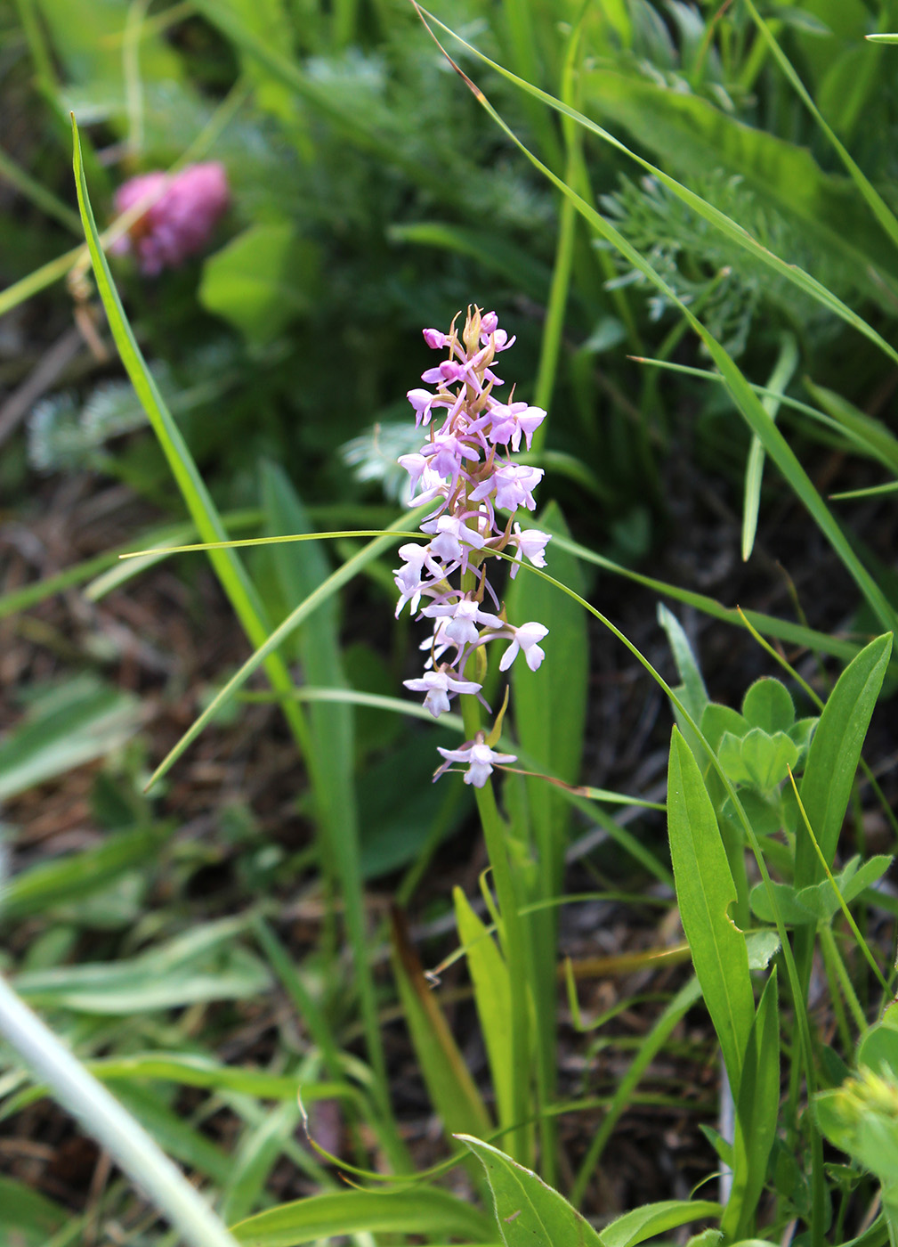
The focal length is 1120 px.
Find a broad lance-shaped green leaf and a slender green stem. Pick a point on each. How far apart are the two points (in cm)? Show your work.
Broad lance-shaped green leaf: pixel (707, 907), depth: about 20.0 cm
Slender green stem: pixel (508, 943), depth: about 22.6 cm
Difference in the image plane: about 3.7 cm
Depth difference = 22.6 - 20.0 = 2.6 cm
Total distance = sqrt(difference in the image plane^2 + depth difference^2) = sqrt(3.7^2 + 2.6^2) = 4.5 cm
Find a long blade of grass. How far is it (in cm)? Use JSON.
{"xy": [244, 608], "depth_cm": 28.4}
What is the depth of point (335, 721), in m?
0.323
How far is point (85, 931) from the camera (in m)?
0.402
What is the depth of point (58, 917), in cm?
39.7
